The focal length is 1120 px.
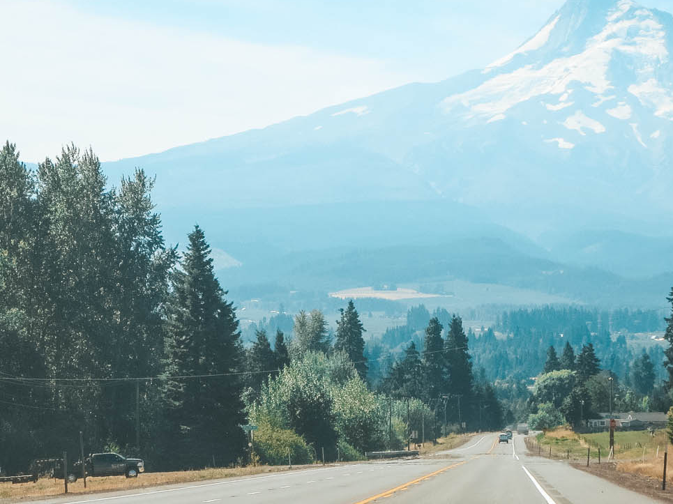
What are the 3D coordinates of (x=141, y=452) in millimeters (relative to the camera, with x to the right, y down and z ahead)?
(-13156, 13630, 78257)

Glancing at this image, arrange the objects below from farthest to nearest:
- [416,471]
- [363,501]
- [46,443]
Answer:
[46,443], [416,471], [363,501]

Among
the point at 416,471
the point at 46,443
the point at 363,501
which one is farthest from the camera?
the point at 46,443

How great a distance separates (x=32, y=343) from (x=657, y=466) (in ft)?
128

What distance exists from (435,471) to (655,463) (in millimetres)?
16891

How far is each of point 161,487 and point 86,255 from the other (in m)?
37.7

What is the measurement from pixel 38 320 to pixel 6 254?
4.57m

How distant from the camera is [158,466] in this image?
8001cm

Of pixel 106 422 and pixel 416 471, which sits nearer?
pixel 416 471

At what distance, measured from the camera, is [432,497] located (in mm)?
28696

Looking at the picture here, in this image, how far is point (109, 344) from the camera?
7457cm

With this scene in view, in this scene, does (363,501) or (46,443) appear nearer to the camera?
(363,501)

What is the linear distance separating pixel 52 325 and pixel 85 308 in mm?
2503

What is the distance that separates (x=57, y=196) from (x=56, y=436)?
52.4ft

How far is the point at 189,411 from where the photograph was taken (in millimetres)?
79448

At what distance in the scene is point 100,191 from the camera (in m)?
78.6

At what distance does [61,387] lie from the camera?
7265cm

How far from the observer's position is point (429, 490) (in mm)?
32653

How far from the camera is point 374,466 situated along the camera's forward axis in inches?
2575

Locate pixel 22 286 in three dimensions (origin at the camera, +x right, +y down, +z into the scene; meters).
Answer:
(-19.72, 2.13, 72.50)

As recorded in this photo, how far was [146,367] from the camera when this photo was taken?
78.4 m

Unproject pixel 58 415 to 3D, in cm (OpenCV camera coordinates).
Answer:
(-1754, 1028, 7308)

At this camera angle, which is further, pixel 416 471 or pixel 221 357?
pixel 221 357
